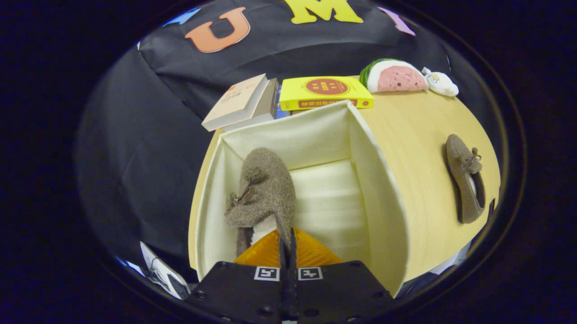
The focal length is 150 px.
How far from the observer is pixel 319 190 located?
0.26 metres

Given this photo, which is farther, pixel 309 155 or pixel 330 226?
pixel 309 155

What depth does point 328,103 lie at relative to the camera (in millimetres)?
354

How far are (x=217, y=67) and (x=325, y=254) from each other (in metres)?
0.86

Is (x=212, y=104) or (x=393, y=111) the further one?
(x=212, y=104)

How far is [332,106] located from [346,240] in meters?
0.22

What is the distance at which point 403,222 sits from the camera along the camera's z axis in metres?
0.08

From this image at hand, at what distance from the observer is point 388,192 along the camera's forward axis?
0.10 meters

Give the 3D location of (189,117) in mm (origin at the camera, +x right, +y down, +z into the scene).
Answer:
(-624, -325, 663)

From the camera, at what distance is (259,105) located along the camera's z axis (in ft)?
1.22

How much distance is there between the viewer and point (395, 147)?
26.7 cm

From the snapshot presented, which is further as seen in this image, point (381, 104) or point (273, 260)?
point (381, 104)

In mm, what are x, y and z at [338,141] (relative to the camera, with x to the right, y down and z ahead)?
(72, -41, 219)

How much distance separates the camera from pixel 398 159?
24.9 cm

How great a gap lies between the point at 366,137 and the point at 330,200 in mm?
148

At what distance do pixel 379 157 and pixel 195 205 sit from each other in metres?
0.44

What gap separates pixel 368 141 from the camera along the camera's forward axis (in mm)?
131
